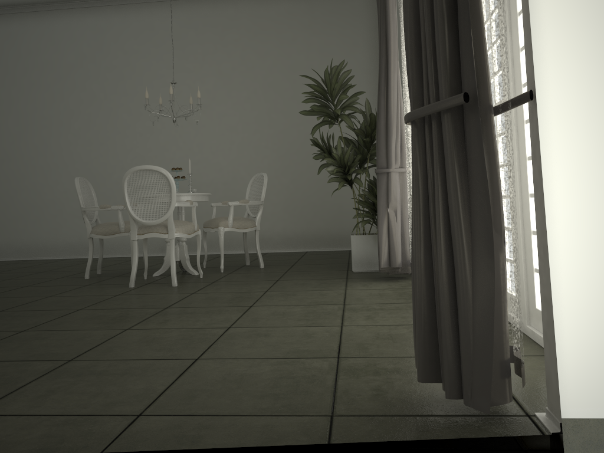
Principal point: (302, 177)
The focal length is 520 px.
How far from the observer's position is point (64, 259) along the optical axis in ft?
25.5

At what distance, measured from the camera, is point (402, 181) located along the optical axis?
444 cm

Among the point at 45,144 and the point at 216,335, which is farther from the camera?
the point at 45,144

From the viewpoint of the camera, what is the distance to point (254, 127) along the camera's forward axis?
25.6 ft

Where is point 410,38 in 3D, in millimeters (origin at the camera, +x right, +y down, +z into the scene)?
(380, -489, 1828)

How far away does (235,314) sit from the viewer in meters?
3.23

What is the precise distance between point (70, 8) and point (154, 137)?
97.5 inches

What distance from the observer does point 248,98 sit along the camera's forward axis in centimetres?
782

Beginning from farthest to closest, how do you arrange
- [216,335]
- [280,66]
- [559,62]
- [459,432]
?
[280,66] → [216,335] → [559,62] → [459,432]

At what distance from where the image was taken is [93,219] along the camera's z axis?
5.65m

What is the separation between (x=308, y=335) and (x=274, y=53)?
5.85 m

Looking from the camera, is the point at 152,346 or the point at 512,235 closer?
the point at 512,235

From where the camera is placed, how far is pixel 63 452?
56.2 inches

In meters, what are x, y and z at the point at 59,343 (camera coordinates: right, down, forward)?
(-1.24, 0.85, 2.65)

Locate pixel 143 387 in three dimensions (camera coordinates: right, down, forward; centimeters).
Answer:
(-59, 78, 194)

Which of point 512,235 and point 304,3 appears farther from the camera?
point 304,3

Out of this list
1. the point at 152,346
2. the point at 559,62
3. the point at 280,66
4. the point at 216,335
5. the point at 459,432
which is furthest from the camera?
the point at 280,66

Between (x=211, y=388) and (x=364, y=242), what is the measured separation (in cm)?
327

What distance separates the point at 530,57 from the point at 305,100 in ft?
11.7

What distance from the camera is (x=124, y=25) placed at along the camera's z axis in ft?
26.5

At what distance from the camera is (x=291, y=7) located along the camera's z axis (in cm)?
783

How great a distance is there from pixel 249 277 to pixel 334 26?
14.3 feet

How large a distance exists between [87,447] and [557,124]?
65.0 inches
